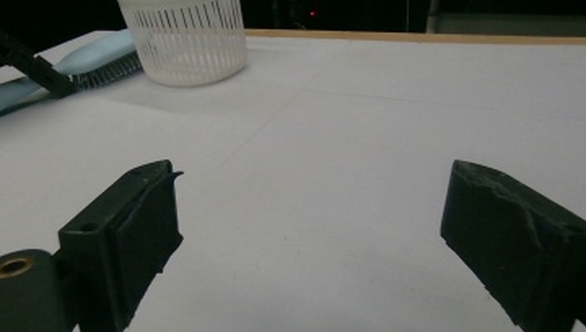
Operator: Would the point at x=450, y=266 be farther from the viewpoint than the point at x=461, y=181? Return a boolean.
Robot: true
Operator: Which is more close to camera, the point at x=144, y=174 or the point at x=427, y=114?
Robot: Going with the point at x=144, y=174.
Operator: Depth to the point at x=256, y=301, please. Answer in centimeters.
Robot: Depth: 16.2 cm.
Operator: Would you say the point at x=2, y=305 sits under 3.3 cm away from the camera? Return a boolean.
Robot: false
Operator: Say the depth of the point at x=551, y=4. Answer in centimeters.
Robot: 136.6 cm or so.
Operator: Between the point at x=144, y=174 and the point at x=2, y=305, how far is it (centimeters)?
Robot: About 4.0 cm.
Operator: how far is it the point at x=551, y=4 to the point at x=461, y=181
Answer in centimeters.
Robot: I get 169.3 cm.
